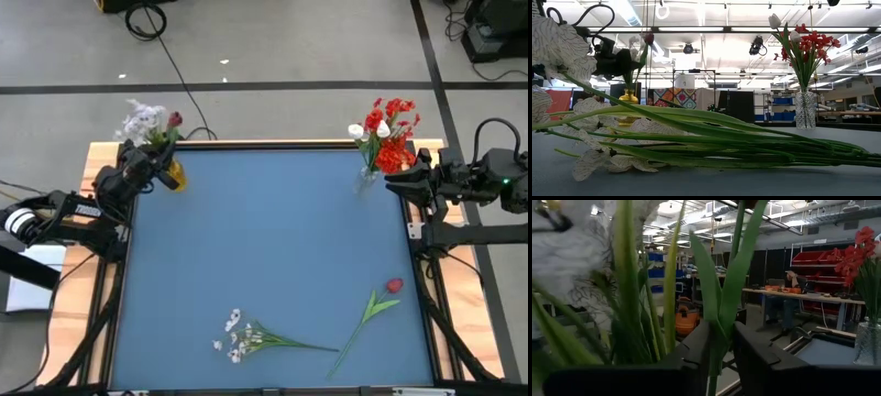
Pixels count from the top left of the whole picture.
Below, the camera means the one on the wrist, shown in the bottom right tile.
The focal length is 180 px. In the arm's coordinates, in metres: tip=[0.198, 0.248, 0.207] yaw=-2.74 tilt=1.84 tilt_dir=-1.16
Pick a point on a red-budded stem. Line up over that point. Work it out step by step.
Red-budded stem: pixel (720, 316)
Going straight down, the gripper lands at: (723, 330)
Error right in the image ≈ -0.004 m
Error up in the image ≈ -0.008 m (as if seen from straight overhead; perspective puts the point's pixel above the landing spot)
Image right, in the arm's axes = (cos(yaw), sin(yaw)) = (cos(-2.74), sin(-2.74)) = (-0.920, -0.391)
Image up, in the arm's axes = (-sin(yaw), cos(yaw)) = (0.391, -0.920)
Move = error right × image right + error up × image up = -0.004 × (-0.920, -0.391) + (-0.008) × (0.391, -0.920) = (0.001, 0.009) m
Goal = tip + move = (0.198, 0.248) + (0.001, 0.009) = (0.199, 0.257) m
Distance to move = √(0.001² + 0.009²) = 0.009 m
Lined up before moving (within 0.02 m)? 0.009 < 0.02, so yes
